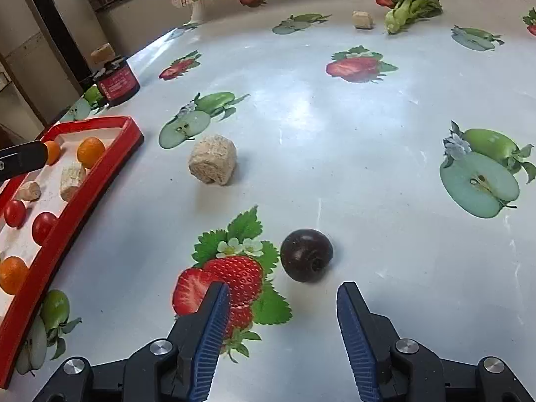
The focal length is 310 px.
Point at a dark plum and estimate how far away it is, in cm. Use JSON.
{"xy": [306, 255], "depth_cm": 15.0}
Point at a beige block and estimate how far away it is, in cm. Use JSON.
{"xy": [213, 160], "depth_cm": 20.0}
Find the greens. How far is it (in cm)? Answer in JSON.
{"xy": [410, 0], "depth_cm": 33.6}
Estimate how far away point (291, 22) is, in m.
0.42
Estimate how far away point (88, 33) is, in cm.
138.1
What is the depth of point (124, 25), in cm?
155.3
